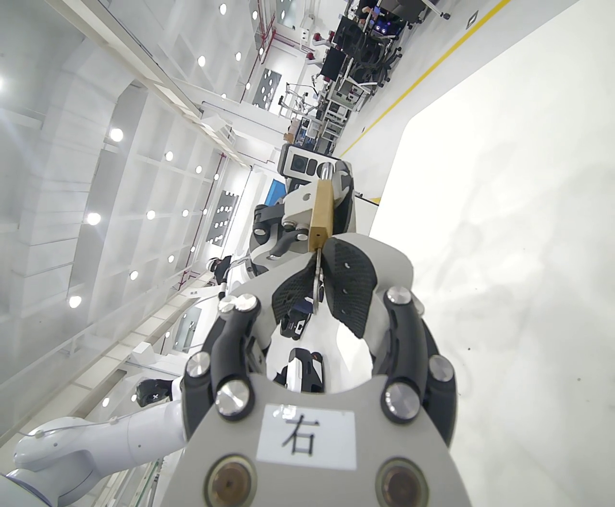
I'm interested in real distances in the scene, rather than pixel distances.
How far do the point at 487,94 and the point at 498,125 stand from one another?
72mm

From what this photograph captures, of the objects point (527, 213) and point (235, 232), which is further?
point (235, 232)

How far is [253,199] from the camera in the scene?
662.7 cm

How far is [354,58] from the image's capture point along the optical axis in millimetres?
3592

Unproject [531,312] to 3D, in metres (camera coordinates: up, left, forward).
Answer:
(-0.067, -0.193, 0.186)

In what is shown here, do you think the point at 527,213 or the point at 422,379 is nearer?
the point at 422,379

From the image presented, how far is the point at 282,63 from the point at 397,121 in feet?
16.47

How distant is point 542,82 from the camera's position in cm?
23.3

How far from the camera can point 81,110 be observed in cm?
258.5

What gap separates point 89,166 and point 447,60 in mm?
4440

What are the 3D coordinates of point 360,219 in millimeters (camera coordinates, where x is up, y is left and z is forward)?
(184, -526, 2361)

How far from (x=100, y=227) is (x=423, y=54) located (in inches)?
203.47

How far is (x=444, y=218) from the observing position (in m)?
0.34

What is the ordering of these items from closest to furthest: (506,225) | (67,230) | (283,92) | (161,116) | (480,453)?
(480,453) → (506,225) → (67,230) → (161,116) → (283,92)

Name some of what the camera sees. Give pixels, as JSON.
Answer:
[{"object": "flat key", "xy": [317, 283]}]

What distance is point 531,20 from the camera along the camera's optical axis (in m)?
1.10

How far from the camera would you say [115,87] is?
2916mm

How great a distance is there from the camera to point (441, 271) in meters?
0.31
